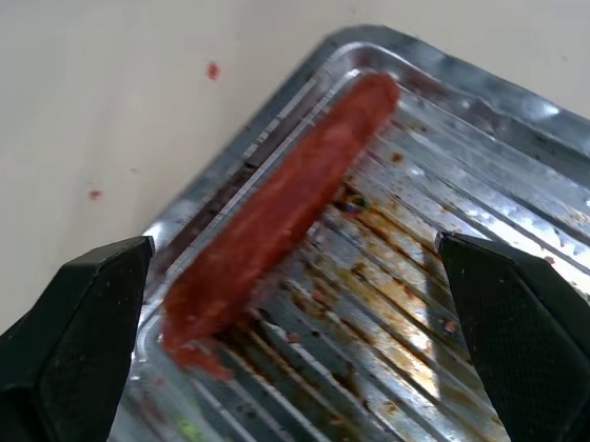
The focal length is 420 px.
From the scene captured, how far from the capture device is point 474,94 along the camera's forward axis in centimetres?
13.0

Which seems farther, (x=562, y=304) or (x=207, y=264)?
(x=207, y=264)

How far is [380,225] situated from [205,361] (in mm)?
64

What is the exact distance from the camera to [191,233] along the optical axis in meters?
0.127

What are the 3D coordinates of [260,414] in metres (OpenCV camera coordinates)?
(-0.009, 0.052, 0.112)

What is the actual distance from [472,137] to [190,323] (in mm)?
100

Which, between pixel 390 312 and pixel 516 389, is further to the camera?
pixel 390 312

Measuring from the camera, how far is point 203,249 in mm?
124

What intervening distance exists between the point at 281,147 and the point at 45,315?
88 millimetres

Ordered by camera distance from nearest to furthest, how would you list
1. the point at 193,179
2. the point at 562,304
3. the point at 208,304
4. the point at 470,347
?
the point at 562,304 → the point at 470,347 → the point at 208,304 → the point at 193,179

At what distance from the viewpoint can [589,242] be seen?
115mm

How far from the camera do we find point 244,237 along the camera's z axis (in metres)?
0.119

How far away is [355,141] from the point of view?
128 millimetres

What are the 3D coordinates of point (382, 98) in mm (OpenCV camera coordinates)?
(28, -39, 133)

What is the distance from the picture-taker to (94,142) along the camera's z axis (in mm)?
156

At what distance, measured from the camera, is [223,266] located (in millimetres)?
117

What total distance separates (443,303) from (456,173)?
0.039 metres

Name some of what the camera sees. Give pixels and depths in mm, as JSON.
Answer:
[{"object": "slim red-orange sausage", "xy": [279, 215], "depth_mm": 119}, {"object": "silvery metal tray", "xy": [495, 172], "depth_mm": 125}]
